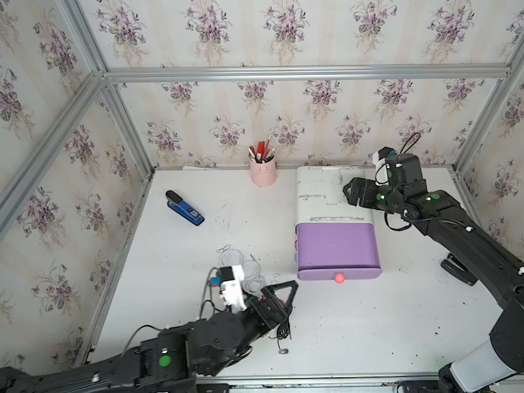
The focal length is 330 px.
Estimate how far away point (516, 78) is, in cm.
97.1
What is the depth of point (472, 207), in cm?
117.3
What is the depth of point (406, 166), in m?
0.63
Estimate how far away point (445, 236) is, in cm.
56.3
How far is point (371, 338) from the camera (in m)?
0.86
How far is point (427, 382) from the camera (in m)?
0.77
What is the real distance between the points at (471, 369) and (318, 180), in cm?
53.3
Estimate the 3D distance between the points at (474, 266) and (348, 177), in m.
0.43
